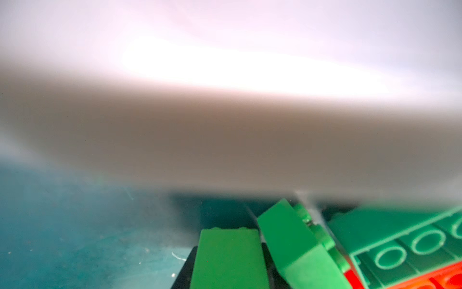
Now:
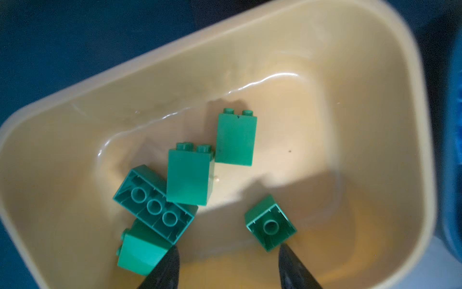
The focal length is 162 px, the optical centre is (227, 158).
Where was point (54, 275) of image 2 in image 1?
out of view
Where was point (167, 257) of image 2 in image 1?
on the gripper
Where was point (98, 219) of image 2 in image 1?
out of view
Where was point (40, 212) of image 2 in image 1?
out of view
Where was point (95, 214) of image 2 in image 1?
out of view
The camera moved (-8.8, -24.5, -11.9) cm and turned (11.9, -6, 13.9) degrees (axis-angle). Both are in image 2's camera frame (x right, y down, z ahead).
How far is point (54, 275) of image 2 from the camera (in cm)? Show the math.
Match in image 1: out of view, so can't triangulate
Estimated depth: about 11.7 cm
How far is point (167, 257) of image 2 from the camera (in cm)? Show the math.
Match in image 1: it moves with the camera, so can't triangulate
Estimated depth: about 8.3 cm
